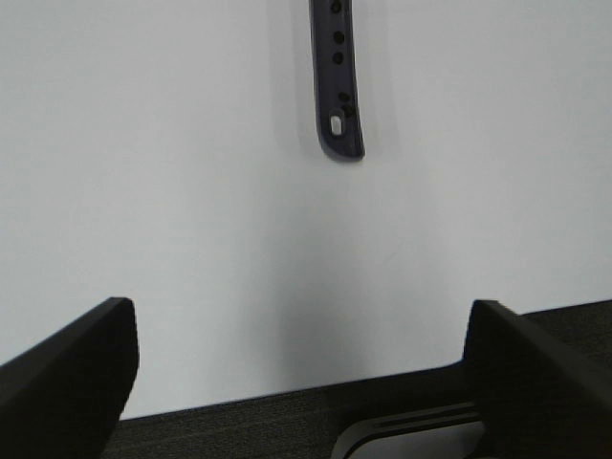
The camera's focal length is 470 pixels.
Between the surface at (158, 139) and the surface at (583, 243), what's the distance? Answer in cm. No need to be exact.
30 cm
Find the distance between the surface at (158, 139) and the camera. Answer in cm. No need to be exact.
33 cm
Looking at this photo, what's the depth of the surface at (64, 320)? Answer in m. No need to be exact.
0.30 m
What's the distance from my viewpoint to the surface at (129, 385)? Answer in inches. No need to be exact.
5 in
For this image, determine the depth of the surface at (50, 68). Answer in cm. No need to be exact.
33 cm
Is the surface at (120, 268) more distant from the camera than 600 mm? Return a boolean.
false
